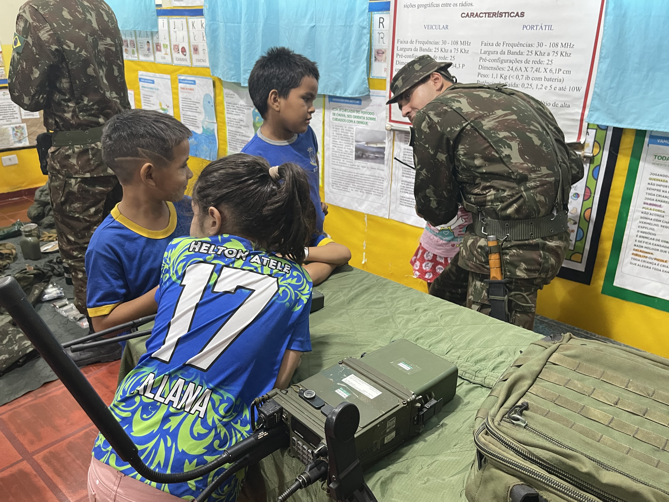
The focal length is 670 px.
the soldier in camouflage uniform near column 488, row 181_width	52 centimeters
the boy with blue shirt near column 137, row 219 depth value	177 centimeters
